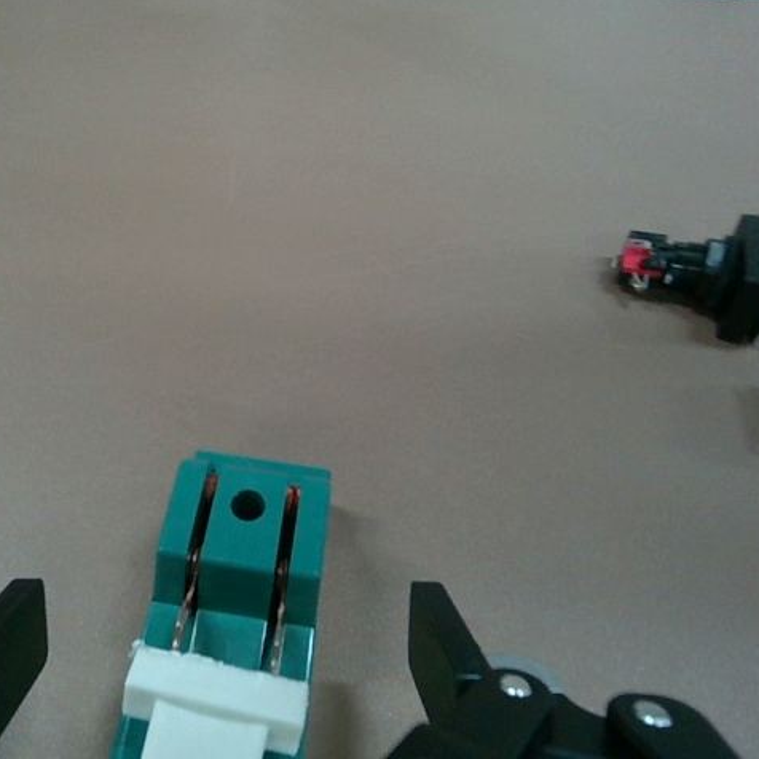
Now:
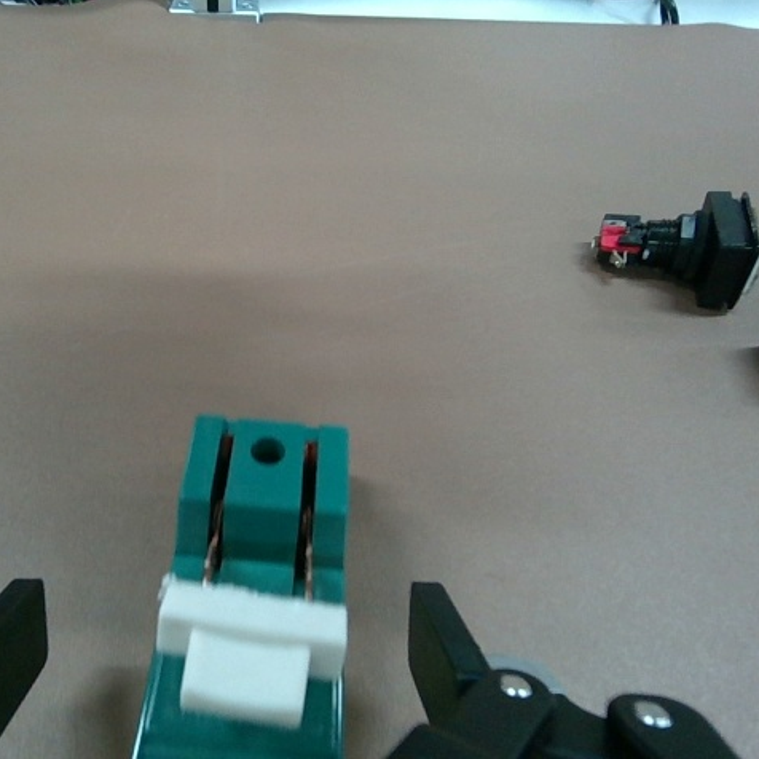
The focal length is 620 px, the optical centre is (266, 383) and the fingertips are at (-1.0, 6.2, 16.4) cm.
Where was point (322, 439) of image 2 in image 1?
[304, 491]
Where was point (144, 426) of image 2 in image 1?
[138, 442]
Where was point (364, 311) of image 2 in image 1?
[368, 325]
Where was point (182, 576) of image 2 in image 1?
[151, 640]
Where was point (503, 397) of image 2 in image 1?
[501, 429]
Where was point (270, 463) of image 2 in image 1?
[249, 519]
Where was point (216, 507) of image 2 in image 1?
[194, 557]
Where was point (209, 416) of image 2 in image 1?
[194, 460]
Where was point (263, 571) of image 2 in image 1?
[237, 624]
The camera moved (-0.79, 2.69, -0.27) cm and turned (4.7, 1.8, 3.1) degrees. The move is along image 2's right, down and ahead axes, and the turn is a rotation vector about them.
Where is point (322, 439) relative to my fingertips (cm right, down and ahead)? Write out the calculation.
Match in image 1: (304, 491)
Lens distortion: small
With the camera's turn undone = (304, 491) rotated by (-4.7, -1.8, -3.1) degrees = (292, 542)
Parallax in y = 542 - 439 = 103 px
Pixels from centre = 542 - 383 = 159 px
Depth = (focal length · move down - pixels from centre · move ahead) / parallax = (620 · 2.69 - 159 · (-0.27)) / 103 = (1667.8 - (-42.93)) / 103 = 1710.73 / 103 = 16.6 cm
Right of the camera = (x - centre x) · depth / focal length = (322 - 266) · 16.6 / 620 = 1.5 cm
Down from the camera = (y - centre y) · depth / focal length = (439 - 383) · 16.6 / 620 = 1.5 cm
From the fingertips = (right, down, depth) - fingertips = (1.5, 1.5, 16.6) - (-1.0, 6.2, 16.4) = (2.5, -4.7, 0.2) cm
Between the fingers? no
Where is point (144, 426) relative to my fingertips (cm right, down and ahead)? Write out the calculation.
Match in image 1: (138, 442)
Lens distortion: small
With the camera's turn undone = (138, 442) rotated by (-4.7, -1.8, -3.1) degrees = (121, 502)
Parallax in y = 502 - 426 = 76 px
Pixels from centre = 502 - 383 = 119 px
Depth = (focal length · move down - pixels from centre · move ahead) / parallax = (620 · 2.69 - 119 · (-0.27)) / 76 = (1667.8 - (-32.13)) / 76 = 1699.93 / 76 = 22.4 cm
Right of the camera = (x - centre x) · depth / focal length = (144 - 266) · 22.4 / 620 = -4.4 cm
Down from the camera = (y - centre y) · depth / focal length = (426 - 383) · 22.4 / 620 = 1.6 cm
From the fingertips = (right, down, depth) - fingertips = (-4.4, 1.6, 22.4) - (-1.0, 6.2, 16.4) = (-3.4, -4.6, 6.0) cm
Between the fingers? no
